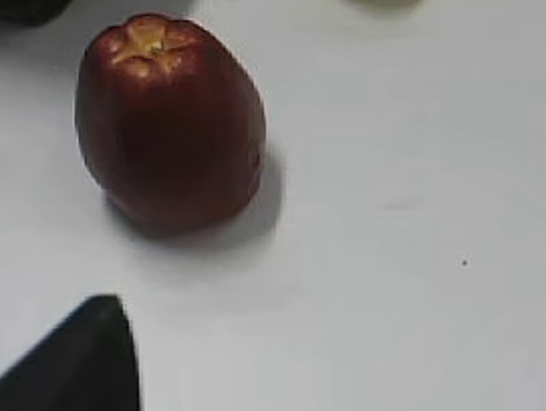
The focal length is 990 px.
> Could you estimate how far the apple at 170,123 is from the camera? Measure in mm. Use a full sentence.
The estimated depth of the apple at 170,123 from the camera is 372mm.
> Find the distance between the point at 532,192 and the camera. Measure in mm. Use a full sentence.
The camera sees the point at 532,192 at a depth of 415mm.
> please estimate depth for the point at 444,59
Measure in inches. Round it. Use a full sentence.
In camera coordinates, the point at 444,59 has a depth of 18in.
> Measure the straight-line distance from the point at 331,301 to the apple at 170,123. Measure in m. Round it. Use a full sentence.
The distance separating the point at 331,301 and the apple at 170,123 is roughly 0.10m.
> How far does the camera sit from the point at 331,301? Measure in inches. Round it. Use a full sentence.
The distance from the camera to the point at 331,301 is 16in.
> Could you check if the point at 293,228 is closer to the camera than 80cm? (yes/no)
yes
